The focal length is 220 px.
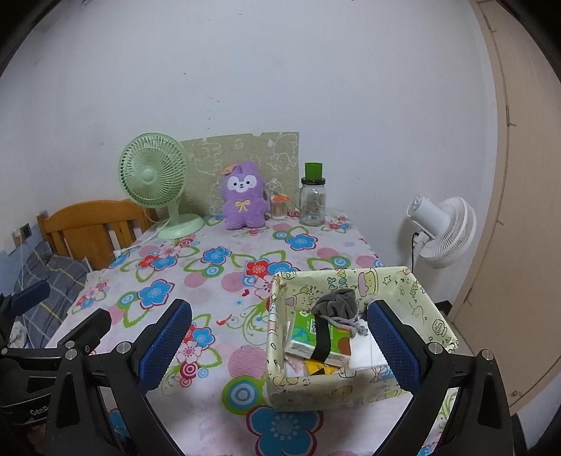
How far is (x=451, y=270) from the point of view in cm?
95.2

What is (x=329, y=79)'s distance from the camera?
0.576 meters

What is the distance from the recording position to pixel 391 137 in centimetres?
66.5

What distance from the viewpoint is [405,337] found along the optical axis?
73 millimetres

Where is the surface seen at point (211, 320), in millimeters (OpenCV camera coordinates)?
(-112, 134, 331)

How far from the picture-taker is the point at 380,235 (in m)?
0.841

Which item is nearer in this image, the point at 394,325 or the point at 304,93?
the point at 394,325

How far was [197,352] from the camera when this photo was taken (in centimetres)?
27.2

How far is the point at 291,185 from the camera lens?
75.0cm

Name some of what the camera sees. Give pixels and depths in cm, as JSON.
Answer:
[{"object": "box", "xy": [431, 309], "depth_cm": 20.2}, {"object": "pouch", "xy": [334, 303], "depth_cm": 24.9}]

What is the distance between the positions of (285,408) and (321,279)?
0.170 m

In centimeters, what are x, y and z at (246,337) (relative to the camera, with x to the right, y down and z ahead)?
(-4.9, 14.7, 30.2)

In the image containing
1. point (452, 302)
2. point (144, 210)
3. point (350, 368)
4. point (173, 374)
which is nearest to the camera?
point (350, 368)

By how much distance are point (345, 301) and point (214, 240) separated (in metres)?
0.440

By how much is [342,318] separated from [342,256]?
0.872ft

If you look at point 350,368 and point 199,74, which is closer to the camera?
point 350,368

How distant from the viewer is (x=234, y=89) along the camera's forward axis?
0.586 m

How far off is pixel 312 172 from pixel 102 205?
0.862m
